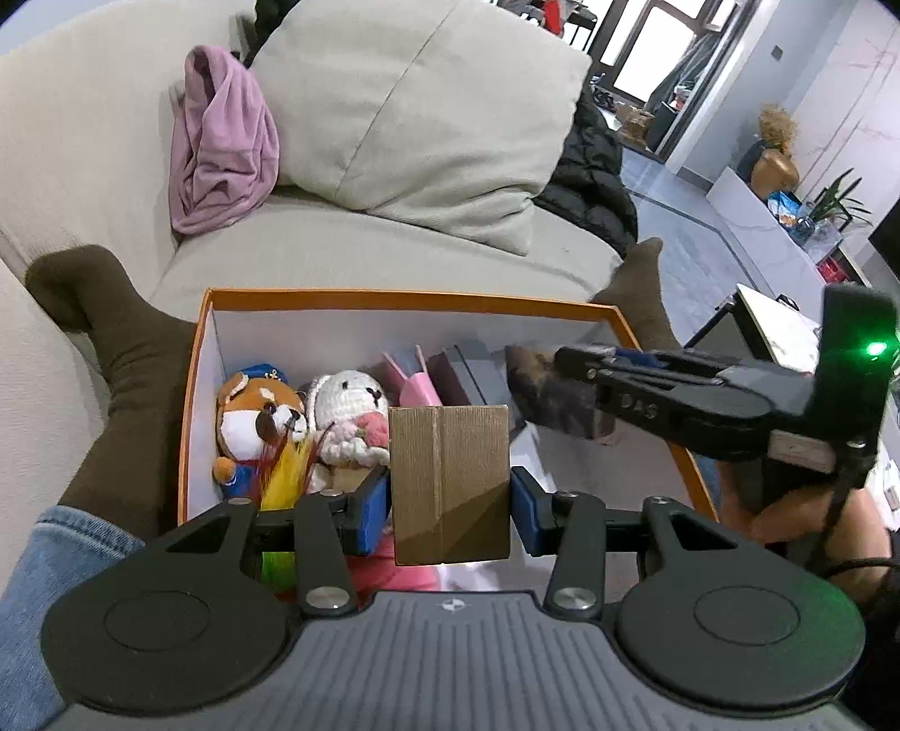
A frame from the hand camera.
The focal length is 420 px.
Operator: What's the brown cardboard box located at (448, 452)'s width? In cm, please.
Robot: 3.5 cm
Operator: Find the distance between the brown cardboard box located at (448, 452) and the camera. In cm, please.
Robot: 12.2 cm
